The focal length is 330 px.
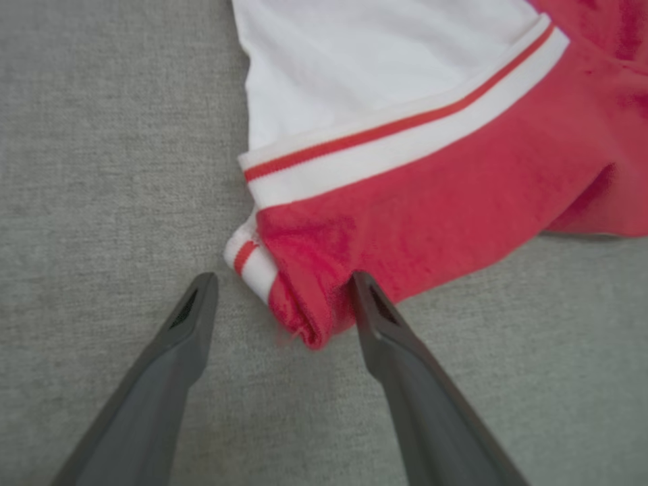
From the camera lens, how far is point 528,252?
0.160m

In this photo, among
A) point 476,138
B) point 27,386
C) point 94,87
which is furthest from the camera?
point 476,138

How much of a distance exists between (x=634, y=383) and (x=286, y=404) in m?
0.177

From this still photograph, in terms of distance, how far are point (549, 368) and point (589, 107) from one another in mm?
125

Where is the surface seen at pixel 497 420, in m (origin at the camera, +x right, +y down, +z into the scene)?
(0.069, 0.071, 0.134)

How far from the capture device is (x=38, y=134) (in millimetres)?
101

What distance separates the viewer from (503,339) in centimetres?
14.4

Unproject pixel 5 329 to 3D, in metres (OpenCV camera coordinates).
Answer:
(-0.093, 0.025, 0.084)

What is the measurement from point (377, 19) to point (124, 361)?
15.5 centimetres

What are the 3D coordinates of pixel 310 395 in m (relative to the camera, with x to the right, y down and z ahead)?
(-0.004, 0.052, 0.111)

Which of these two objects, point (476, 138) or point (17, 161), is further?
point (476, 138)

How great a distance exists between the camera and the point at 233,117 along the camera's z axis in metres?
0.125

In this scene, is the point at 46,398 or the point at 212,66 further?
the point at 212,66

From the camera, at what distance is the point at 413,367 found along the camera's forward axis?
0.071 metres

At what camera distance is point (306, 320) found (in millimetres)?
98

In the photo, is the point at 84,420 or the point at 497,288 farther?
the point at 497,288

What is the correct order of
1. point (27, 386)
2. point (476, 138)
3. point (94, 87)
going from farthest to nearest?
point (476, 138)
point (94, 87)
point (27, 386)

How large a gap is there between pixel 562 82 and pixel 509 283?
9.9cm

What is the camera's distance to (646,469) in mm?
158

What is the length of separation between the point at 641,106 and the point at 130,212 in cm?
24.9

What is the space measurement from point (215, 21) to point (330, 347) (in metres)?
0.139

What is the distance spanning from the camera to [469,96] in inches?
5.32

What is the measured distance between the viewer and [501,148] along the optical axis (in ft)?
0.445
